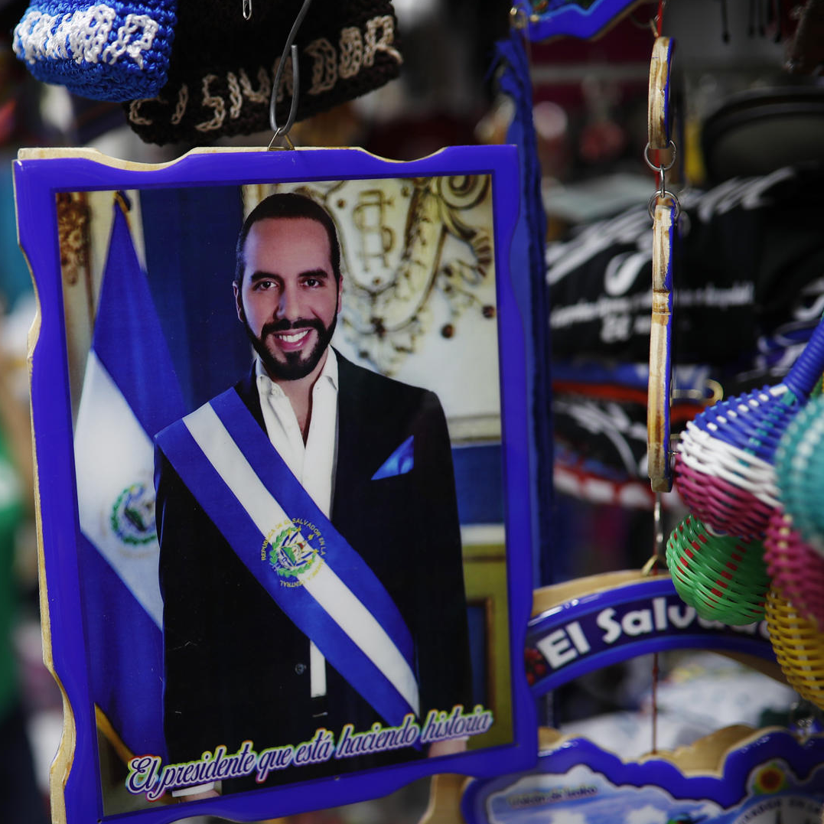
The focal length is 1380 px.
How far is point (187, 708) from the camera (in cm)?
61.5
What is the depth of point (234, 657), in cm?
62.1
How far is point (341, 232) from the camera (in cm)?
62.1
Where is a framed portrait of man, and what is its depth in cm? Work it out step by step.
Pixel: (279, 477)
Endpoints: (274, 811), (285, 153)
Size in pixels = √((285 − 274)² + (811 − 153)²) = 658 px
Actual size ≈ 29.5 cm
Depth = focal length × actual size ÷ size in pixels = 1380 × 29.5 ÷ 658 = 61.9 cm
